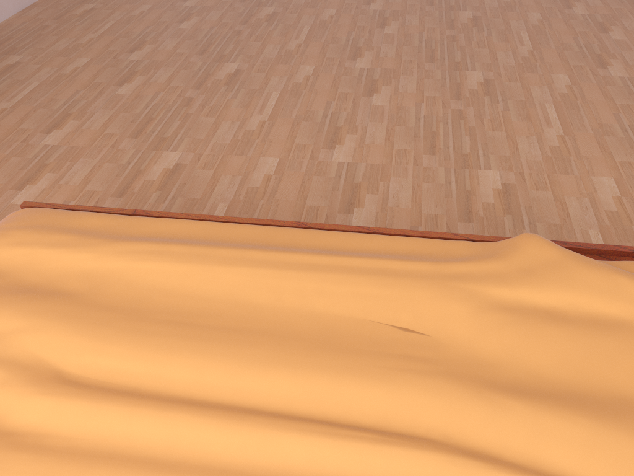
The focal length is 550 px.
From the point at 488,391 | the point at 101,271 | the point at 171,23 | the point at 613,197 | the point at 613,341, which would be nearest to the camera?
the point at 488,391

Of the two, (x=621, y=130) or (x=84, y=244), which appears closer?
(x=84, y=244)

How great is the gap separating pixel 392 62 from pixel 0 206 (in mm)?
1757

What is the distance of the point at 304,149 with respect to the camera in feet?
6.62

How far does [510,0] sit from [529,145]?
64.8 inches

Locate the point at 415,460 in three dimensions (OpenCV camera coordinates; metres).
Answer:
(0.13, 0.30, 0.74)

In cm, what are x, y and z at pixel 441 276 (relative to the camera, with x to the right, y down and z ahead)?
(23, 7, 102)

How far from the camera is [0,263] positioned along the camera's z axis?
1.10 meters

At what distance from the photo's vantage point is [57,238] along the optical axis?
1142 mm

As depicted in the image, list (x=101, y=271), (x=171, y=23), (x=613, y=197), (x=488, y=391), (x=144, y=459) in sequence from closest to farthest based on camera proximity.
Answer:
(x=144, y=459), (x=488, y=391), (x=101, y=271), (x=613, y=197), (x=171, y=23)

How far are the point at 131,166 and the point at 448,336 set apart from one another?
143 centimetres

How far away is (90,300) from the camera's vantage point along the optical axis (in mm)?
1010

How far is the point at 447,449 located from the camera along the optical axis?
0.76 meters

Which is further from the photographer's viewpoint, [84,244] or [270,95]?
[270,95]

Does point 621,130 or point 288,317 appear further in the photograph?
point 621,130

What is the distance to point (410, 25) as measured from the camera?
9.70 feet

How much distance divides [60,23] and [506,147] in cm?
260

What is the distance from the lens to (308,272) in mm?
1039

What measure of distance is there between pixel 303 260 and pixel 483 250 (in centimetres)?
36

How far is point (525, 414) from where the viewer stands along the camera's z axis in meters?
0.79

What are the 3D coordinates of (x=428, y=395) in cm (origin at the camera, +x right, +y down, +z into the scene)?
(17, 24, 82)

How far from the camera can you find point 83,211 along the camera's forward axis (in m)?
1.26

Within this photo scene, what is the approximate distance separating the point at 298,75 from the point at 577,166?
4.14ft
